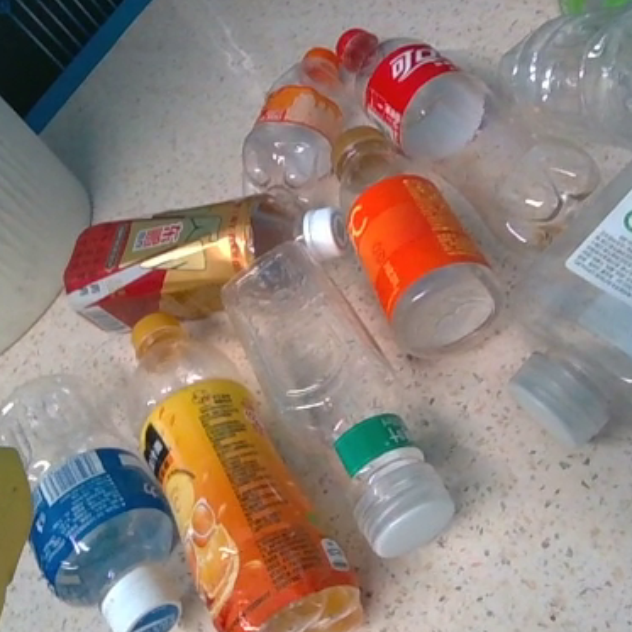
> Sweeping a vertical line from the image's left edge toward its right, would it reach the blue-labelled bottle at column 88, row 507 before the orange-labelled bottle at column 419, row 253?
yes
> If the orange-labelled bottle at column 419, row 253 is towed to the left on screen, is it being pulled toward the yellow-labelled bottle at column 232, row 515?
yes
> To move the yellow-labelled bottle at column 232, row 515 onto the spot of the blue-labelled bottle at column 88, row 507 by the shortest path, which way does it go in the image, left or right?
left
